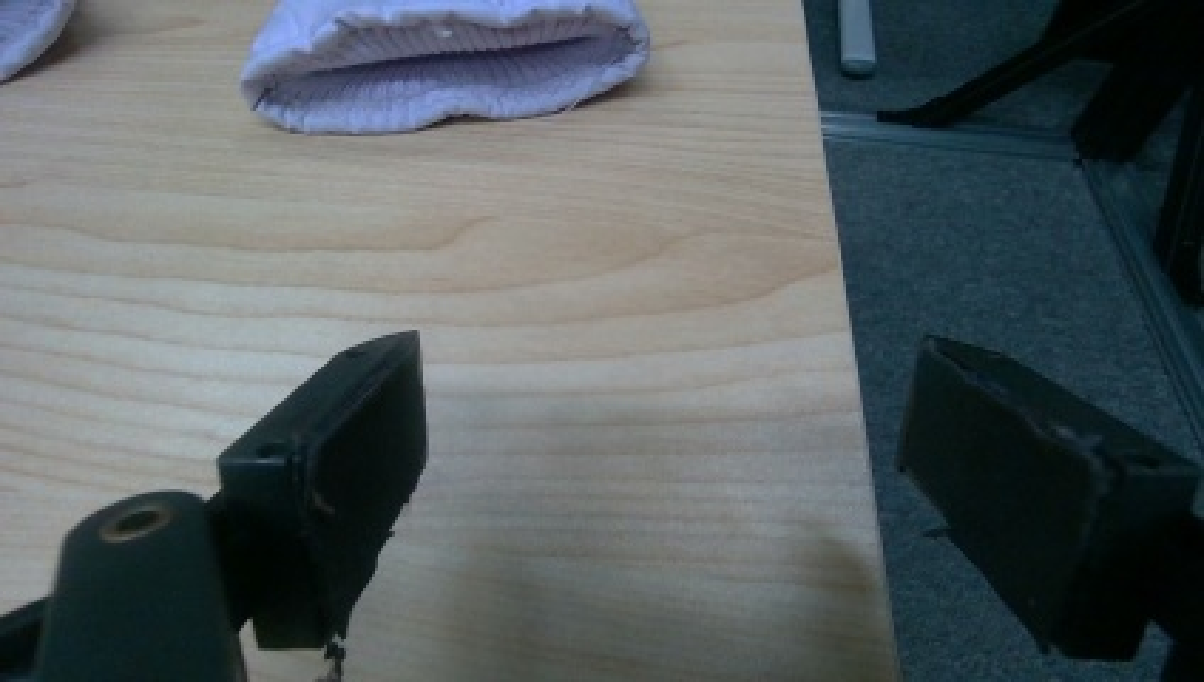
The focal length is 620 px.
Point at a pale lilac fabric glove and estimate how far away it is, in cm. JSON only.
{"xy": [362, 63], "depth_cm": 17.5}
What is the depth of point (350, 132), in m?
0.186
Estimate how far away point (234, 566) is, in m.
0.064
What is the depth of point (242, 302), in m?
0.147
